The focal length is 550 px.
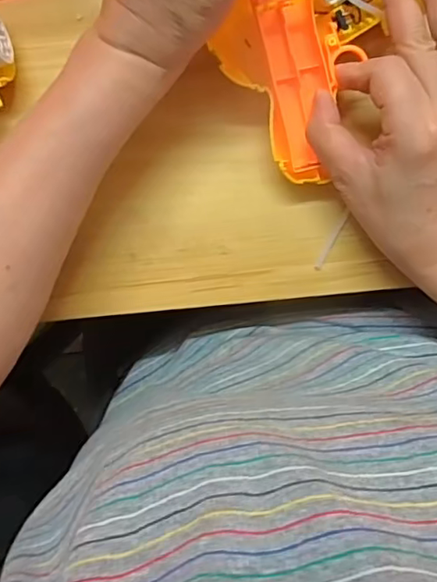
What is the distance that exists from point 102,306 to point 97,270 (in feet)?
0.073

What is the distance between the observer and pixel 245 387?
0.316 m

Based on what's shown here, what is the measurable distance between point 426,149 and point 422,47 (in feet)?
0.180

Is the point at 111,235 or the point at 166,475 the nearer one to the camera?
the point at 166,475

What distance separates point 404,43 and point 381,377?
172mm

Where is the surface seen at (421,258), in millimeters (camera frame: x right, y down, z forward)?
(109, -18, 289)

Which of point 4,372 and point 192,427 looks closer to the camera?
point 192,427

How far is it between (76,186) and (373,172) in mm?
150

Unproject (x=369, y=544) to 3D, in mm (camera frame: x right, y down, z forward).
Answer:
(49, 80, 187)

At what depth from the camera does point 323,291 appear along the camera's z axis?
1.121ft

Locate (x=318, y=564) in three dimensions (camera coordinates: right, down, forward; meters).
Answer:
(0.033, 0.086, 0.187)

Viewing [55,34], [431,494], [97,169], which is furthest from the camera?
[55,34]

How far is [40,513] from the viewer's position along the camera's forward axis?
0.892 feet

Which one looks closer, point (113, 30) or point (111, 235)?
point (113, 30)

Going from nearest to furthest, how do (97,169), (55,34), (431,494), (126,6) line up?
1. (431,494)
2. (126,6)
3. (97,169)
4. (55,34)

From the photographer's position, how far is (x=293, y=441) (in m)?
0.231

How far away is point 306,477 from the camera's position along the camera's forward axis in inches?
8.28

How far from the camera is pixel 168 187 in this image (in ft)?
1.092

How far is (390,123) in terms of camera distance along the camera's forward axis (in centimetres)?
25.8

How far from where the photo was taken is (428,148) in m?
0.253

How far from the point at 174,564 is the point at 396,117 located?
208 mm

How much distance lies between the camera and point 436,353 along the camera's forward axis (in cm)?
31.5

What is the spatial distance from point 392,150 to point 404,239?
0.050m
